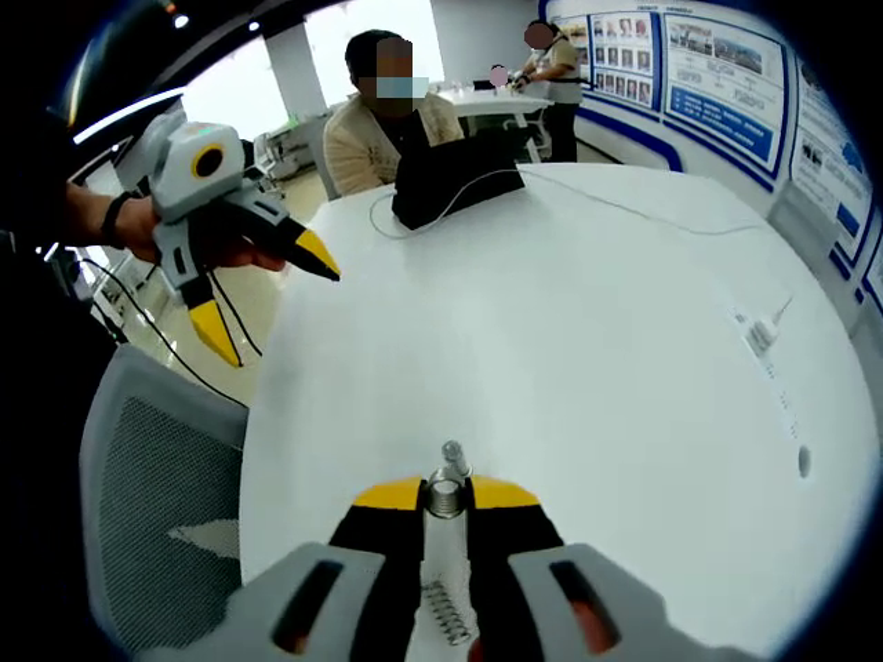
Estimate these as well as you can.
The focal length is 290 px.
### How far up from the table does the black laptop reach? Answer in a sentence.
The black laptop rises 0.106 metres from the table.

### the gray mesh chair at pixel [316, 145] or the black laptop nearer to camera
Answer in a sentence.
From the camera's viewpoint, the closer of the gray mesh chair at pixel [316, 145] and the black laptop is the black laptop.

